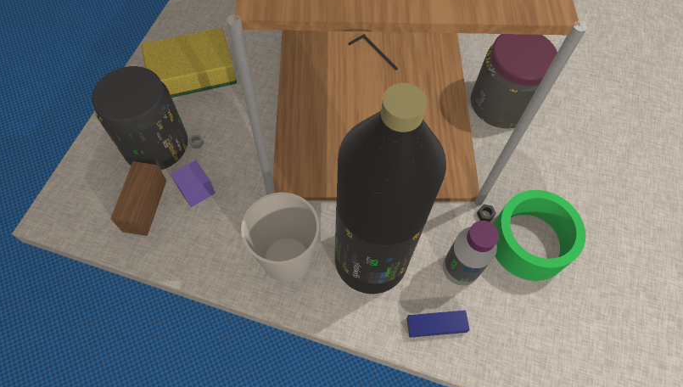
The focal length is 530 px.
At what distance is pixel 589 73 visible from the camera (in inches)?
30.32

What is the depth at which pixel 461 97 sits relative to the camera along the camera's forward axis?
0.73m

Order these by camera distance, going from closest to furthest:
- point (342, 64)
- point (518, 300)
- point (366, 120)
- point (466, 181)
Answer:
point (366, 120), point (518, 300), point (466, 181), point (342, 64)

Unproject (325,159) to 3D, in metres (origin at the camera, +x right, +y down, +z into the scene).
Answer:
(-0.021, -0.045, 0.683)

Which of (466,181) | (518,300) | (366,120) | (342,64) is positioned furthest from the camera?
(342,64)

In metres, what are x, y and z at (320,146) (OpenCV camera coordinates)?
(-0.028, -0.062, 0.691)

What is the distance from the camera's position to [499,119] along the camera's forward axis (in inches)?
27.56

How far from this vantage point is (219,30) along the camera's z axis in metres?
0.74

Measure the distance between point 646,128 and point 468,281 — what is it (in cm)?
35.9

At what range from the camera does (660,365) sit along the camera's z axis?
58.4 centimetres

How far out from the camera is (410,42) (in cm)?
77.7

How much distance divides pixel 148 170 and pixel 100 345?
98.7 centimetres

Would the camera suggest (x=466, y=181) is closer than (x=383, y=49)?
Yes

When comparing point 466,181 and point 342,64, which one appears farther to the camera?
point 342,64

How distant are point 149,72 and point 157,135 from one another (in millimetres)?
72

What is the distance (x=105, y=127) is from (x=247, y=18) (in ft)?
0.95

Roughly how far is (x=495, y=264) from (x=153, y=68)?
51.0cm

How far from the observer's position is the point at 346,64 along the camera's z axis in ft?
2.48

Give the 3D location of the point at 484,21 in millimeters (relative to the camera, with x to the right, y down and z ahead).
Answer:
(109, -130, 398)

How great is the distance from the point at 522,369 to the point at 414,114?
14.47 inches

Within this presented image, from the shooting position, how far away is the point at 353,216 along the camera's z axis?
448 mm

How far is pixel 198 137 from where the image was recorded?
696 millimetres
